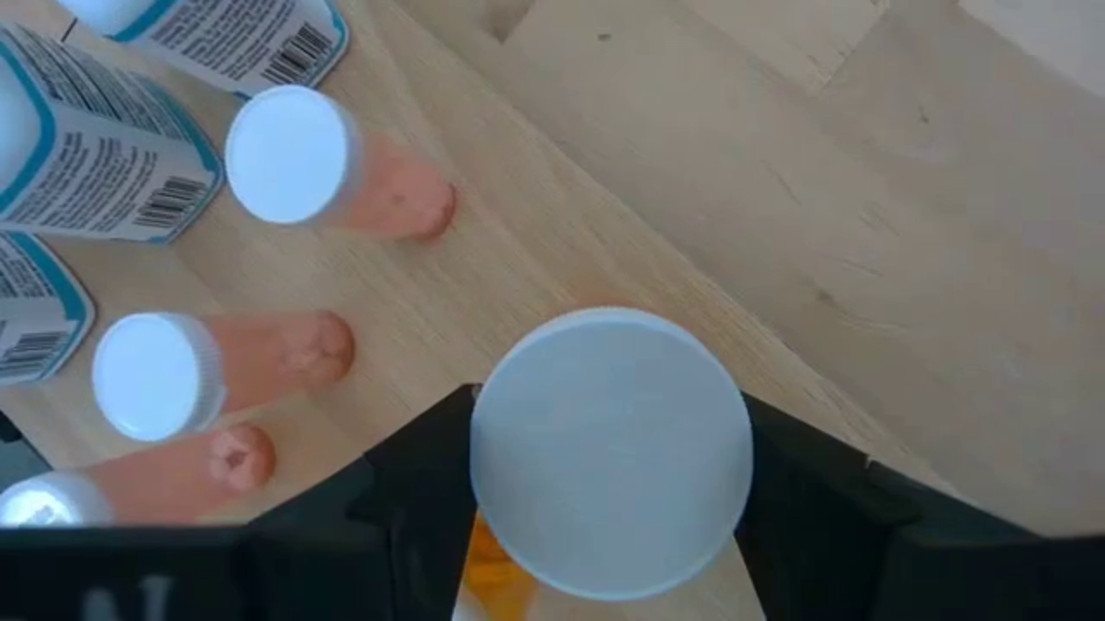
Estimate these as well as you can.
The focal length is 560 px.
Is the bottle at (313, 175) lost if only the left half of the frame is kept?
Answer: no
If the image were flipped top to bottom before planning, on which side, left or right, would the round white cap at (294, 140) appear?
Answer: left
